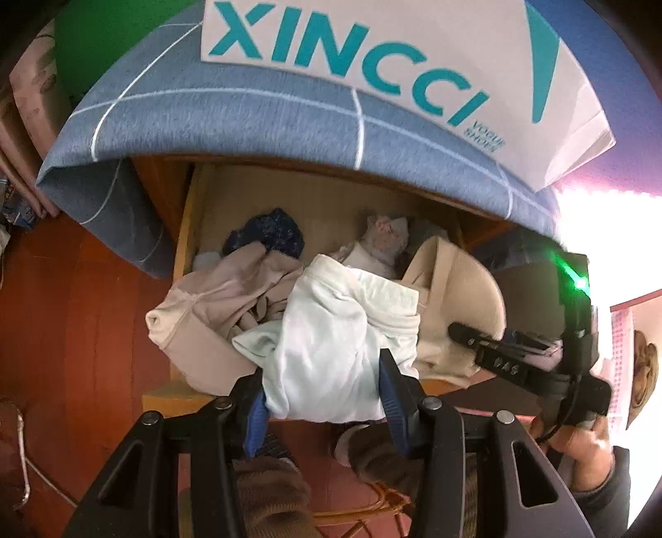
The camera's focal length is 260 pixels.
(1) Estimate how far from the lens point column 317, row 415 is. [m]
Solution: 0.105 m
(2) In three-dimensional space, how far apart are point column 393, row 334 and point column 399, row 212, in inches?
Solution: 12.6 in
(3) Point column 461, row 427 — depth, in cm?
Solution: 6.0 cm
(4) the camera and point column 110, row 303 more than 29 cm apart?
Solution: Yes
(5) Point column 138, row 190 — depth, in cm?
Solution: 16.2 cm
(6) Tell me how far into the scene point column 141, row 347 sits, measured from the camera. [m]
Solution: 0.449 m
